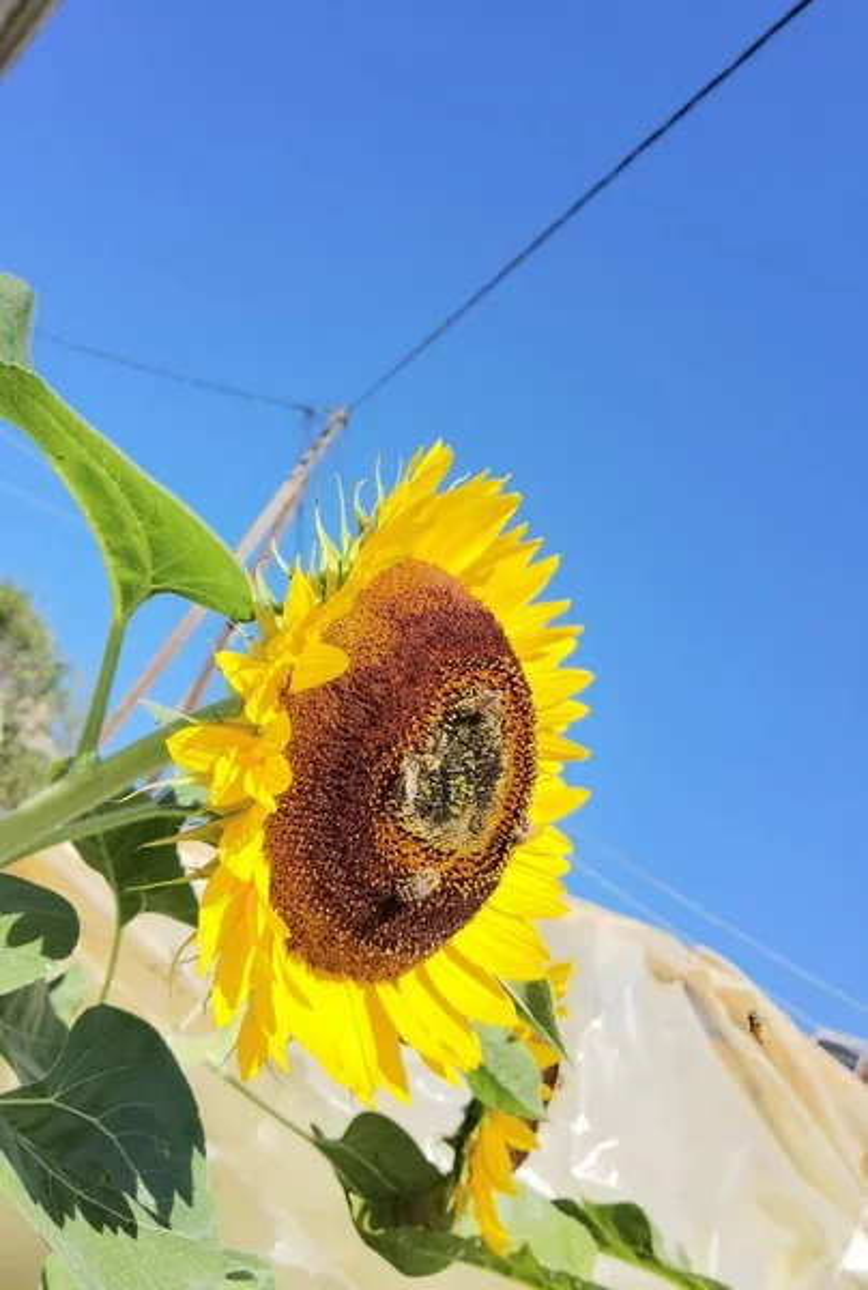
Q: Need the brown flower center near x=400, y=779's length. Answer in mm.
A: 152
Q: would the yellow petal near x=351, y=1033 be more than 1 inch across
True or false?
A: False
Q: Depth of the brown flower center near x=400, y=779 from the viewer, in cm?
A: 79.1
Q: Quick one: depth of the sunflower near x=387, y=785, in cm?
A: 78.9
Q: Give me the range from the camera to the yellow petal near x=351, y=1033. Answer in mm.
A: 835
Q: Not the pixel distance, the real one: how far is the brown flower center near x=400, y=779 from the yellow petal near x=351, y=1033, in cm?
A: 11.1
